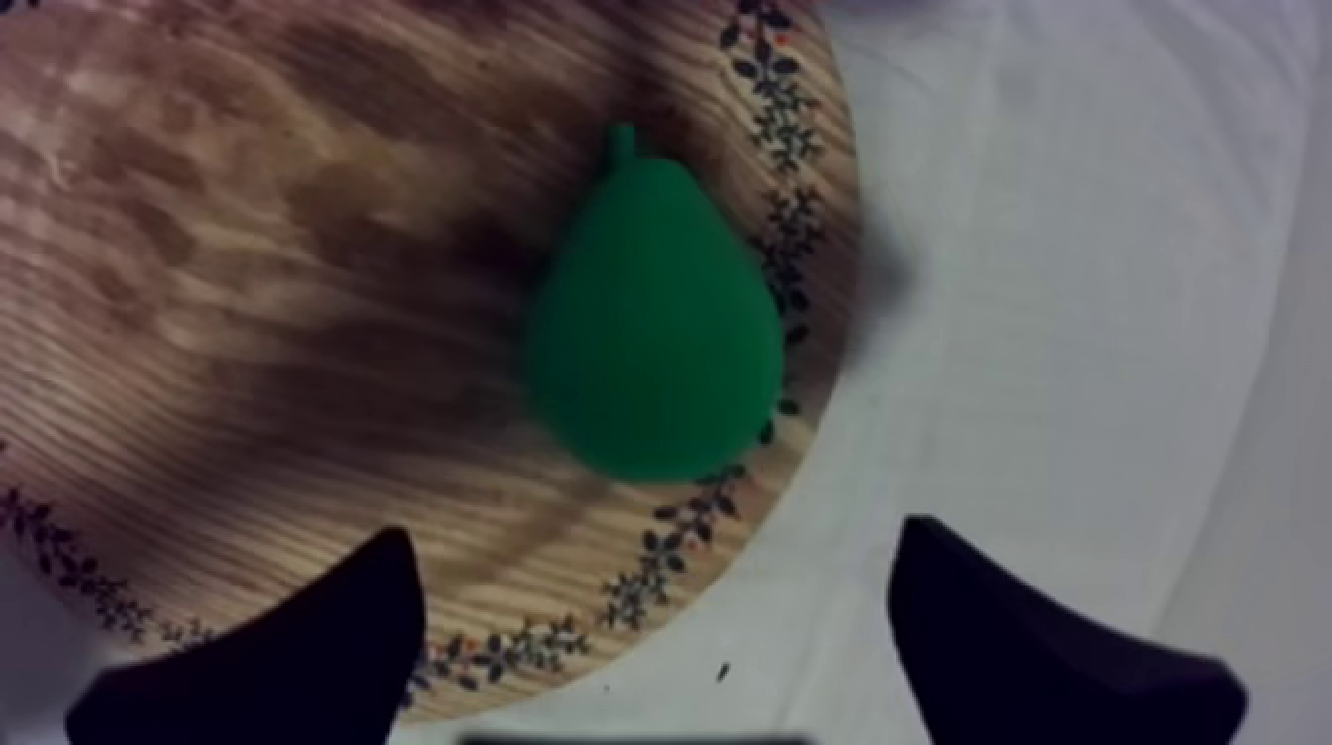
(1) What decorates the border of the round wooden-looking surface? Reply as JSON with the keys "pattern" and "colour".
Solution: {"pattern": "leafy sprigs", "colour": "dark with small red accents"}
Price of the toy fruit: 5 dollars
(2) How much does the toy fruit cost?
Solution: 5 dollars
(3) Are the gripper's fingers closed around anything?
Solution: No, they're open and empty.
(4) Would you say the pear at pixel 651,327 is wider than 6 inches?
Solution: No.
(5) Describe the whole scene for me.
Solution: A green pear-shaped object with a short stem rests near the edge of a round, wood-grained board or mat with a leafy border. The board lies on a white cloth-like surface. Two dark gripper fingers reach in from the bottom of the view, one on each side.
